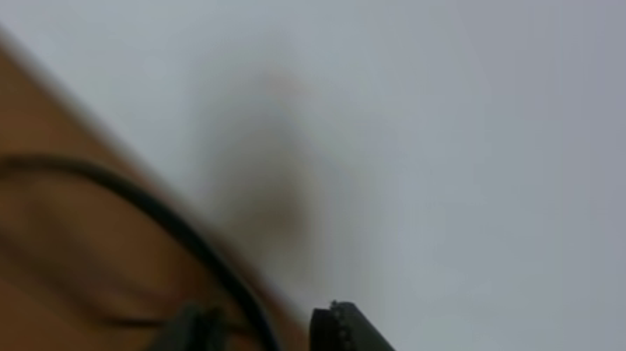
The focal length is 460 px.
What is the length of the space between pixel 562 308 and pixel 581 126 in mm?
114

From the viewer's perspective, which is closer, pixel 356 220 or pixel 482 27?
pixel 482 27

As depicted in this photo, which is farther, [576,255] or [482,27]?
[576,255]

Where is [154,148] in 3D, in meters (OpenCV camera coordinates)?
(-0.124, -0.021, 0.345)

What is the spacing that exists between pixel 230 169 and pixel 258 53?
9.2 centimetres

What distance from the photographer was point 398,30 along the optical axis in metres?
0.231

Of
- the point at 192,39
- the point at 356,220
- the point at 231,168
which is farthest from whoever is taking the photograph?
the point at 231,168

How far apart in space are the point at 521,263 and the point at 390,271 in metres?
0.080

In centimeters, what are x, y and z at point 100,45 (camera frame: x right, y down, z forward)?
(-15.3, -9.4, 31.2)

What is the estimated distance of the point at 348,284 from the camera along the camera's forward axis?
334 mm

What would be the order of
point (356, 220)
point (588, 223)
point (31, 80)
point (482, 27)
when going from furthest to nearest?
point (31, 80) → point (356, 220) → point (588, 223) → point (482, 27)

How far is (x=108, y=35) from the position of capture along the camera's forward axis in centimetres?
30.5

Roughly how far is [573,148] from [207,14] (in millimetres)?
209

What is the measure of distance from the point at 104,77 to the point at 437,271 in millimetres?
272

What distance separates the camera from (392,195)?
28.1 centimetres

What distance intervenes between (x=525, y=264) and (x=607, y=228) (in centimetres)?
4.6

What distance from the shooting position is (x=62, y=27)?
1.045 feet

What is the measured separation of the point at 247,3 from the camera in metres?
0.254

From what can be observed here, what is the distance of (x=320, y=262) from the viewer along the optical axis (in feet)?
1.093

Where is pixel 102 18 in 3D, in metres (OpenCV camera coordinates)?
(-0.145, -0.108, 0.299)

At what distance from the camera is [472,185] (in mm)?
258

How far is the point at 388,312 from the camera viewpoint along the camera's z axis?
0.333 metres

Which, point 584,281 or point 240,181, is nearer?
point 584,281
